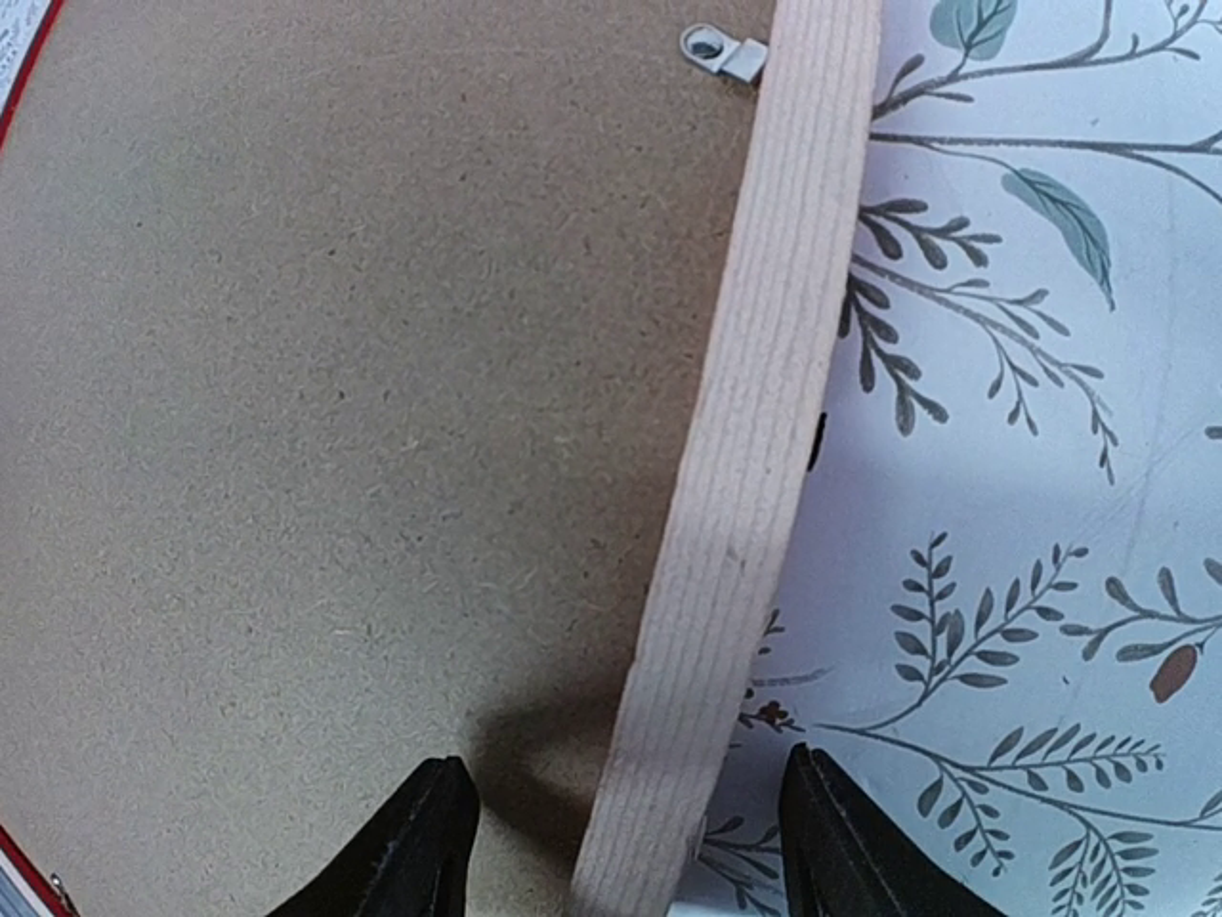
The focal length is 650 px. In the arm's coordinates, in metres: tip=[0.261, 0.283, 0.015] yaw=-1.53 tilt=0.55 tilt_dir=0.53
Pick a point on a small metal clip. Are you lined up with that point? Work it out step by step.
Small metal clip: pixel (707, 46)
Going straight down, the gripper lands at: (623, 788)
Gap right in the image ~ 0.018 m
Gap up in the image ~ 0.120 m
Image right, in the arm's axes = (cos(yaw), sin(yaw)) = (cos(-1.53), sin(-1.53)) = (0.041, -0.999)
Image up, in the arm's axes = (-sin(yaw), cos(yaw)) = (0.999, 0.041)
Move = gap right * image right + gap up * image up = 0.018 * (0.041, -0.999) + 0.120 * (0.999, 0.041) = (0.121, -0.013) m
New position = tip + move = (0.261, 0.283) + (0.121, -0.013) = (0.382, 0.270) m
Distance to move = sqrt(0.121**2 + (-0.013)**2) = 0.122 m
Lined up (within 0.02 m)? 0.122 >= 0.02, so no
